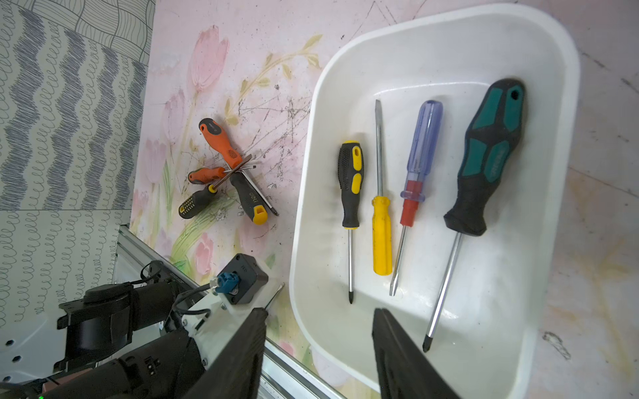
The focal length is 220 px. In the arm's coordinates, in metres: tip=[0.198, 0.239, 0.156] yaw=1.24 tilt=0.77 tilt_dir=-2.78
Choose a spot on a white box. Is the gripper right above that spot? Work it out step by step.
White box: pixel (432, 59)
Where the gripper would land: (393, 267)
Offset right in the picture ~ 0.041 m
Offset up in the picture ~ 0.164 m
Picture right, in the arm's axes = (cos(yaw), sin(yaw)) = (cos(1.24), sin(1.24)) = (0.325, 0.946)
Picture up, in the arm's axes = (-sin(yaw), cos(yaw)) = (-0.946, 0.325)
Move = offset right * picture right + offset up * picture up = 0.041 * (0.325, 0.946) + 0.164 * (-0.946, 0.325) = (-0.142, 0.092) m
Goal = tip + move = (0.198, 0.239) + (-0.142, 0.092) = (0.056, 0.331) m
Length of the move = sqrt((-0.142)**2 + 0.092**2) = 0.169 m
Lined up (within 0.02 m)? 0.169 >= 0.02, so no
